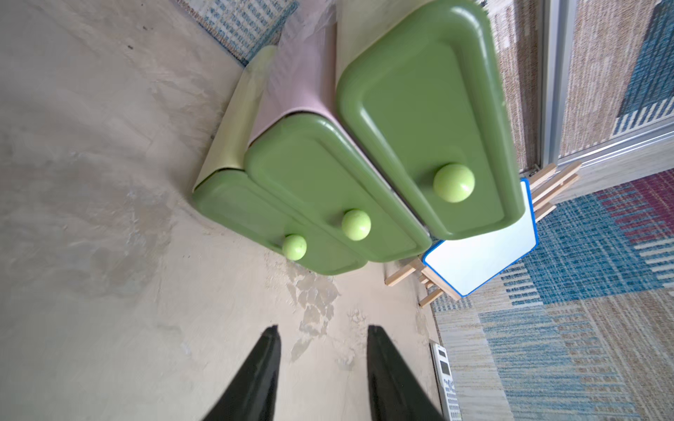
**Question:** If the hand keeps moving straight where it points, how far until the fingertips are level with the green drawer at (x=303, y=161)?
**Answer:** Approximately 8.2 cm.

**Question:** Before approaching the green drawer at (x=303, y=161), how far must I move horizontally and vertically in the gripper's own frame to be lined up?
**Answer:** Left 1.4 cm; up 4.4 cm.

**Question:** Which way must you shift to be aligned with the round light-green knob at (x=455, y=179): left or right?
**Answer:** Right.

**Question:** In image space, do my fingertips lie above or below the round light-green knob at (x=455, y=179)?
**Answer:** Below.

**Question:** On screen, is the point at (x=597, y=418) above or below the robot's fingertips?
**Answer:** Below.

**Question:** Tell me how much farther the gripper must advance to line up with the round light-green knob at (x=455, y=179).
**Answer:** Approximately 7.6 cm.

